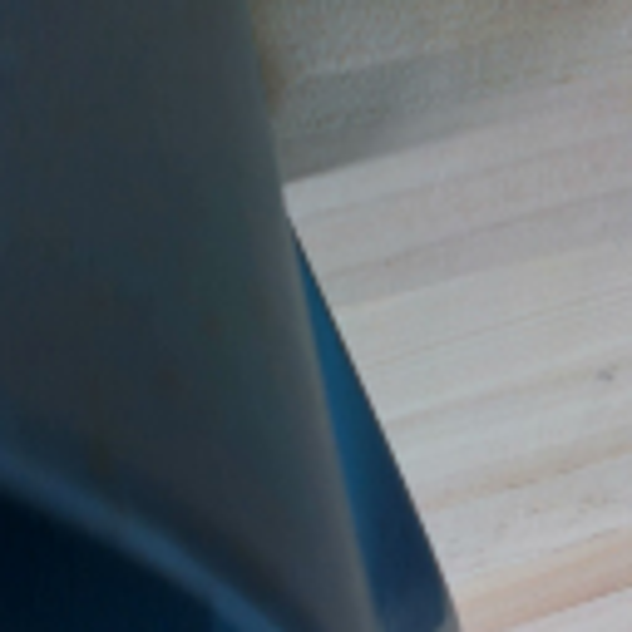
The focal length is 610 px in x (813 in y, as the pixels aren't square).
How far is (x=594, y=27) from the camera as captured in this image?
0.422 ft

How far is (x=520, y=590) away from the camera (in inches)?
9.14

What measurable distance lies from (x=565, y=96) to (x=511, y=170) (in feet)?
0.05

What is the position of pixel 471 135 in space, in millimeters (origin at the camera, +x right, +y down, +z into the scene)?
(34, -29, 134)

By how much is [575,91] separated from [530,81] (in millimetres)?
12

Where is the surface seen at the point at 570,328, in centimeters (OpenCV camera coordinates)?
(7.0, 0.3, 17.0)

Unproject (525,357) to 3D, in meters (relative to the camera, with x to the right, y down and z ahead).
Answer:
(0.059, 0.009, 0.172)

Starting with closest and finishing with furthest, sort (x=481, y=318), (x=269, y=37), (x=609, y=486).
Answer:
(x=269, y=37), (x=481, y=318), (x=609, y=486)

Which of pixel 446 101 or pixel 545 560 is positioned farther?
pixel 545 560

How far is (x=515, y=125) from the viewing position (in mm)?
135

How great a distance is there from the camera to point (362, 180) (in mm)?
134

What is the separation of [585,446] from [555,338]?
43 millimetres

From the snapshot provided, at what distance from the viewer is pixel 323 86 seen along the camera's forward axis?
12.2cm

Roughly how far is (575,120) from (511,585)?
0.465 feet

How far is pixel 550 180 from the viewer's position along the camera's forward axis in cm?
14.4

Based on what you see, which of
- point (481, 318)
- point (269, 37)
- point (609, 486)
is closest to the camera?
point (269, 37)

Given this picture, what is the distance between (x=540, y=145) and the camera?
139 millimetres

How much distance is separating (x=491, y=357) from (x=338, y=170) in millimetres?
66

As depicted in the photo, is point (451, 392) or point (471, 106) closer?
point (471, 106)

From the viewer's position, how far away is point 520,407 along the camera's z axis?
18.2 centimetres

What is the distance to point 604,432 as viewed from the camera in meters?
0.20

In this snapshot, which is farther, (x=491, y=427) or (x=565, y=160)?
(x=491, y=427)

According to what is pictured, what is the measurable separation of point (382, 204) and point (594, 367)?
84 mm
